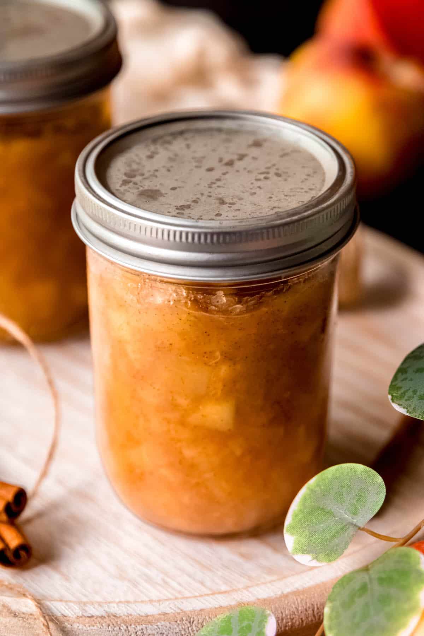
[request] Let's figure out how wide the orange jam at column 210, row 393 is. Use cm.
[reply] 6.2 centimeters.
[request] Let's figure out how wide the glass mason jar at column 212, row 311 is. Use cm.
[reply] 6.4 centimeters.
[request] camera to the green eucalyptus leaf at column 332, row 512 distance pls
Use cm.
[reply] 32.2 centimeters.
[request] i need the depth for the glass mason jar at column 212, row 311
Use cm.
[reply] 31.6 centimeters.
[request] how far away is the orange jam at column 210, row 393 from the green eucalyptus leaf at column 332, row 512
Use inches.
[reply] 1.7 inches.
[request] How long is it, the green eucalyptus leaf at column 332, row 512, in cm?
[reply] 3.0 centimeters.
